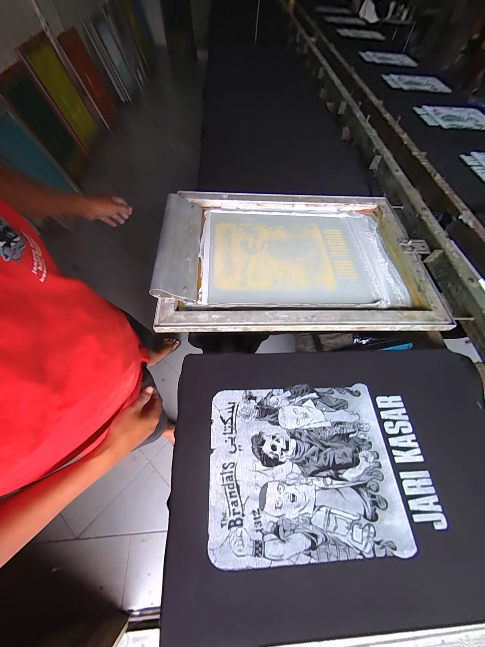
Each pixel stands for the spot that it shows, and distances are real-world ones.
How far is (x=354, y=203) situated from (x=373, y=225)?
93mm

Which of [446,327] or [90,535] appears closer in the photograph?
[446,327]

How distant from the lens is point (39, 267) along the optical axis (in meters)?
0.222

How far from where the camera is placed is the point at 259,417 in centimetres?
41.0

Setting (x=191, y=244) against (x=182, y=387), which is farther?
(x=191, y=244)

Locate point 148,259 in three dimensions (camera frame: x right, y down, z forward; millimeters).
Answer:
(-962, -653, 2223)

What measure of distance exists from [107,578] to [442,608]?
1.241 m

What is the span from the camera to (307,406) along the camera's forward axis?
423mm

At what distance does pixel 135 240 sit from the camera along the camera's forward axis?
7.147ft

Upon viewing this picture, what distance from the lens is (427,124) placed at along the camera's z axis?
108.4cm

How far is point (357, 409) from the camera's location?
0.424m

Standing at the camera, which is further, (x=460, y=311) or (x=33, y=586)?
(x=33, y=586)

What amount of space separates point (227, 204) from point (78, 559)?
1557 millimetres

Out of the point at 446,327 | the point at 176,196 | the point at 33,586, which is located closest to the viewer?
the point at 446,327

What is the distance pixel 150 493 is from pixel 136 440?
97.7 cm

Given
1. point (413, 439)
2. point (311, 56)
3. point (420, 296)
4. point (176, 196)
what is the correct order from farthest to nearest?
1. point (311, 56)
2. point (176, 196)
3. point (420, 296)
4. point (413, 439)

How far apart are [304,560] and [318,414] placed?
0.207 metres

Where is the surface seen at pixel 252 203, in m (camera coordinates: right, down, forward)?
(0.032, -0.371, 0.676)

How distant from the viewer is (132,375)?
0.381 m

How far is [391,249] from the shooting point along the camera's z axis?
62.7 cm

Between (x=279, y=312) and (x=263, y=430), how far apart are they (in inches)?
9.57

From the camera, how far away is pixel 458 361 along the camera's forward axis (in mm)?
486

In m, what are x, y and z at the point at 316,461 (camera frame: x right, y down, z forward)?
(0.130, 0.242, 0.380)
